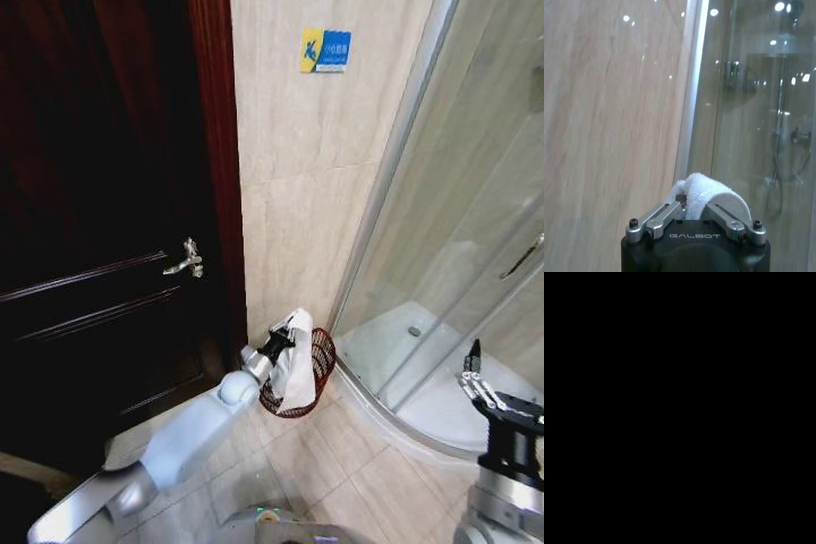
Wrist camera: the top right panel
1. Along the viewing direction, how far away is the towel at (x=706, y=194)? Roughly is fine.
0.17 m or so.
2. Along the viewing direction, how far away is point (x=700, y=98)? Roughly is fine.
0.66 m or so.
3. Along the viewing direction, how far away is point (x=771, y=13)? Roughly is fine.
0.64 m or so.
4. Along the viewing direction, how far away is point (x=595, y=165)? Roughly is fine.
0.31 m or so.
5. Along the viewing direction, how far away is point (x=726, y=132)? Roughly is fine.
0.62 m or so.
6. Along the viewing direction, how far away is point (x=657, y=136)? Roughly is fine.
0.49 m or so.
